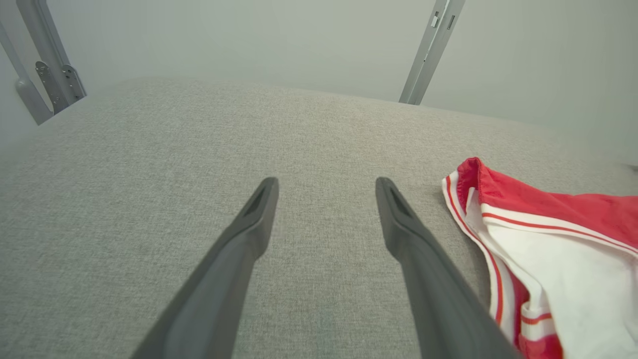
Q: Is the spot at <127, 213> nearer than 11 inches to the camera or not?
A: Yep
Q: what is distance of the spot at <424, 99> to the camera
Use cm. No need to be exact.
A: 78 centimetres
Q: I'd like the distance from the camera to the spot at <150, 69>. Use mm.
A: 664 millimetres
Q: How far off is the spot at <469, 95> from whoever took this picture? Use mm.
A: 772 millimetres
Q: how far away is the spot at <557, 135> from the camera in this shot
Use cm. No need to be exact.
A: 45 centimetres
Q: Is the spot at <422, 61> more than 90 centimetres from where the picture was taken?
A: Nope
